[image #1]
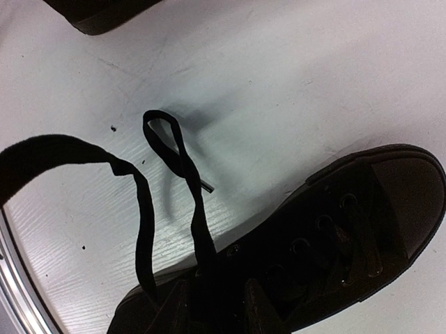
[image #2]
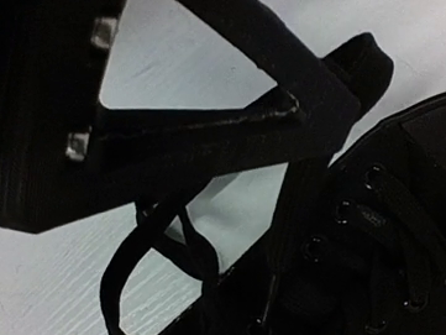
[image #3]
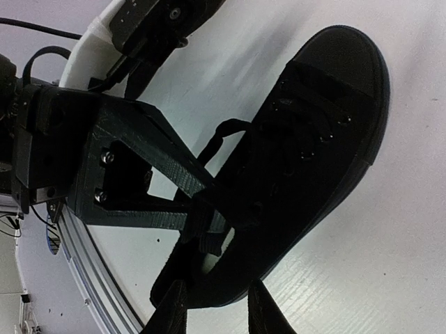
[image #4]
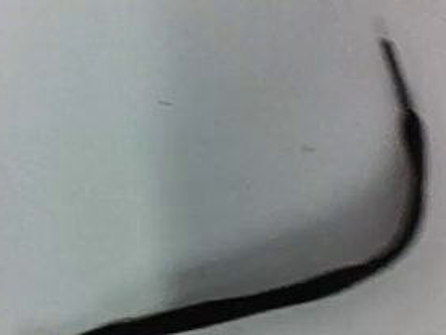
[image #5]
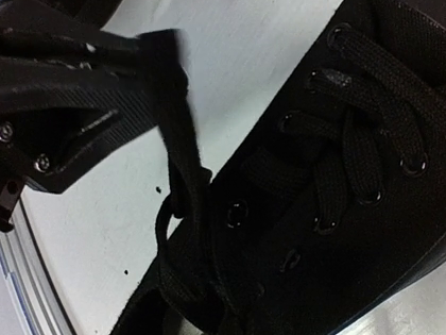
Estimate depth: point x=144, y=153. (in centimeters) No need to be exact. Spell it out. Twenty-three centimetres
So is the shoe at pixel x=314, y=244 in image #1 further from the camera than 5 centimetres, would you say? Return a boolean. True
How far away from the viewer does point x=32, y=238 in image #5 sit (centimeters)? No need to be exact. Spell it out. Thirty-five centimetres
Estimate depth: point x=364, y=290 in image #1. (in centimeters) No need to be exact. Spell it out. Eleven centimetres
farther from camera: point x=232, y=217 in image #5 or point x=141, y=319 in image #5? Point x=141, y=319 in image #5
